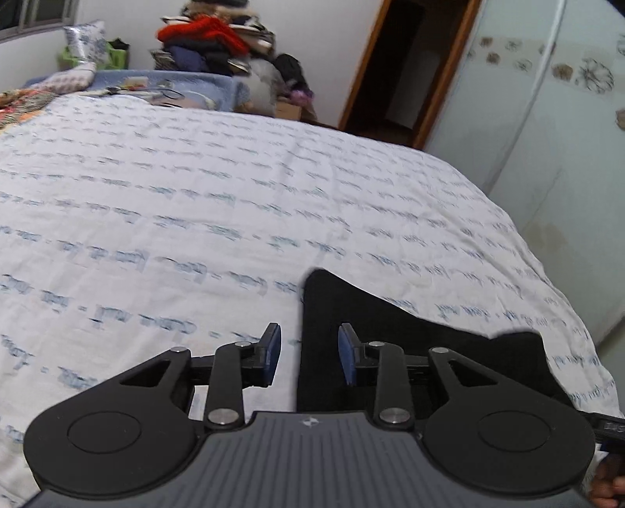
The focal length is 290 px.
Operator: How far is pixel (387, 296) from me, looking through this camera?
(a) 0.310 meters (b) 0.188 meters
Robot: a
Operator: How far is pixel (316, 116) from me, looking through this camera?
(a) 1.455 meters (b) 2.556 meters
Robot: b
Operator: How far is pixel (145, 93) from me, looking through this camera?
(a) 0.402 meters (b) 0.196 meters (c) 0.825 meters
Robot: c
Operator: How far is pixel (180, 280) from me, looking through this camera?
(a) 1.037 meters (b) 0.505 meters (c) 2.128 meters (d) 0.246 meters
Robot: d
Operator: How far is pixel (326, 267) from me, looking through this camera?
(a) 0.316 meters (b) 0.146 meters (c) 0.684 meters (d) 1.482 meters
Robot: a
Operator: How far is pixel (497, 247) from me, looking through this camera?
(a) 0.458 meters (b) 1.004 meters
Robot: a
